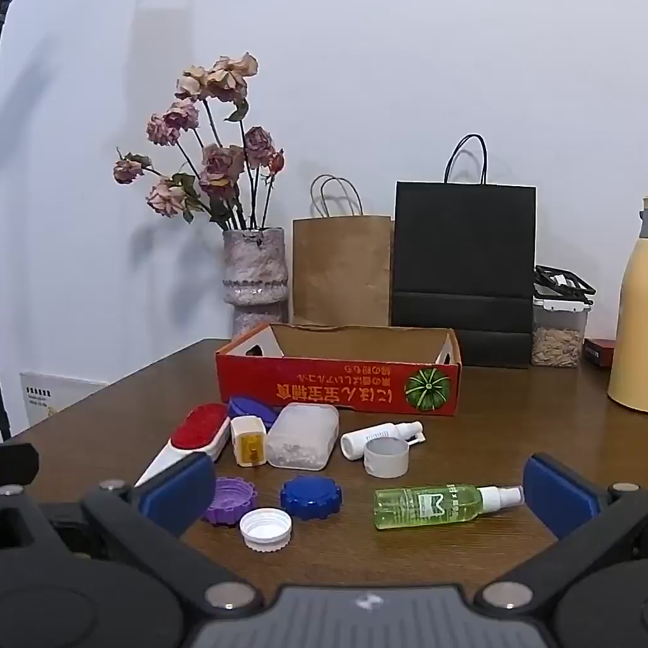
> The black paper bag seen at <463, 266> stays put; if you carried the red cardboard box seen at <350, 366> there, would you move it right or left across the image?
Right.
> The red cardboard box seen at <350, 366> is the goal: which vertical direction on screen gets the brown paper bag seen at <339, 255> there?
Down.
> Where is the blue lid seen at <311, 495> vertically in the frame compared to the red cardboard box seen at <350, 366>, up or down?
Down.
